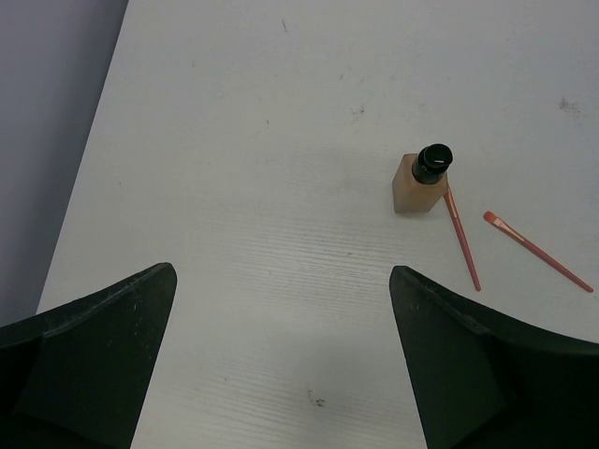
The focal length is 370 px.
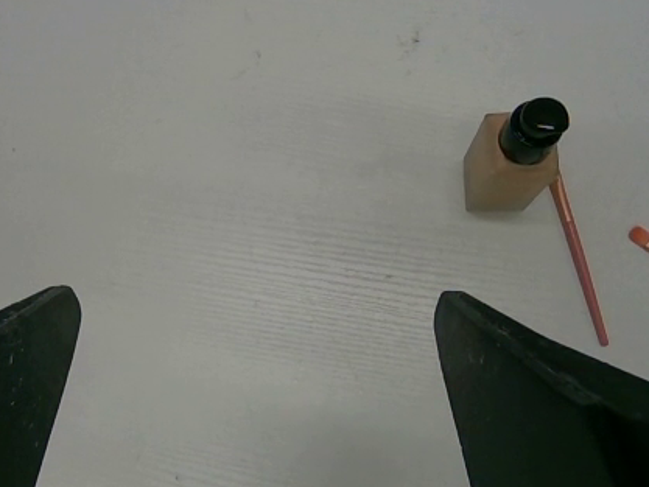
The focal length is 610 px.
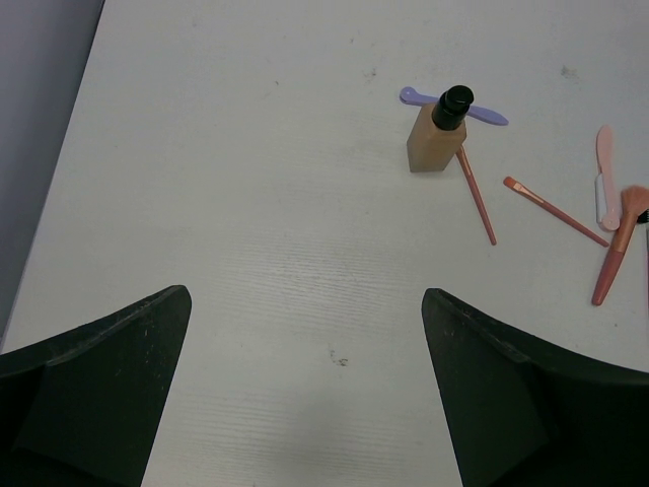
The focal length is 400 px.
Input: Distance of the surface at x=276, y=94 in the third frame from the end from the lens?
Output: ~14.9 inches
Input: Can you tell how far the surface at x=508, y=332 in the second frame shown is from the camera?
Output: ~4.5 inches
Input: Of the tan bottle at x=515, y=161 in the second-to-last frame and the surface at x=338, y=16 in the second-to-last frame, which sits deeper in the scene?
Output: The surface at x=338, y=16 in the second-to-last frame
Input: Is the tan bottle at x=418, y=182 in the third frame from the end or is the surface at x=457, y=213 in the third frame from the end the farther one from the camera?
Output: The surface at x=457, y=213 in the third frame from the end
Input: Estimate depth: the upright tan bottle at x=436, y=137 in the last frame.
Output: ~11.8 inches
